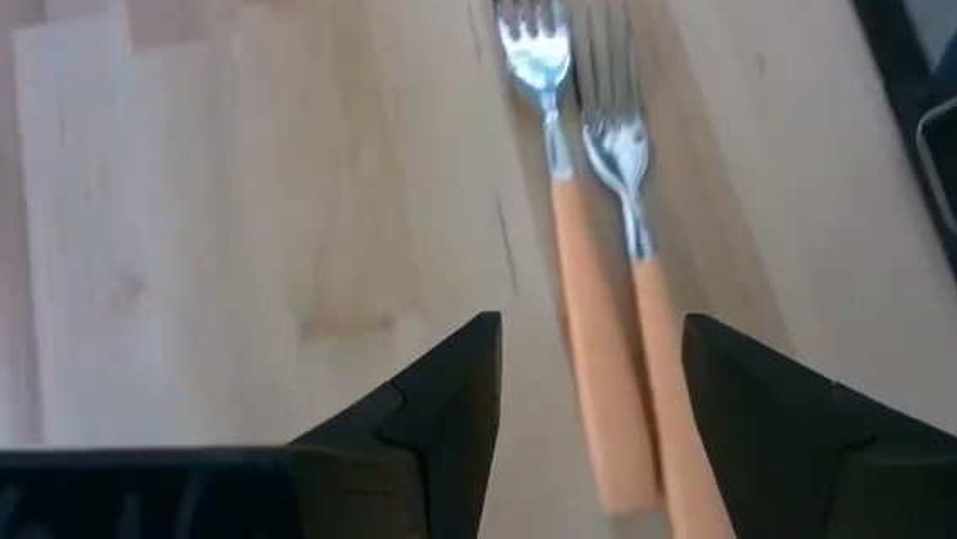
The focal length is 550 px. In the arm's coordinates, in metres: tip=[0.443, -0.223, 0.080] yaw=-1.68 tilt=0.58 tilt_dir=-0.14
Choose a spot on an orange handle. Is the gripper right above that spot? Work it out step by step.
Orange handle: pixel (610, 396)
Spot straight below the gripper: (572, 348)
Error right in the picture ≈ 0.013 m
Error up in the picture ≈ -0.016 m
Picture right, in the arm's axes = (cos(yaw), sin(yaw)) = (cos(-1.68), sin(-1.68)) = (-0.109, -0.994)
Picture up, in the arm's axes = (-sin(yaw), cos(yaw)) = (0.994, -0.109)
Move = error right * picture right + error up * picture up = 0.013 * (-0.109, -0.994) + (-0.016) * (0.994, -0.109) = (-0.017, -0.011) m
New position = tip + move = (0.443, -0.223) + (-0.017, -0.011) = (0.426, -0.234) m
Distance to move = sqrt((-0.017)^2 + (-0.011)^2) = 0.02025 m
Lined up (within 0.02 m)? 0.02025 >= 0.02, so no
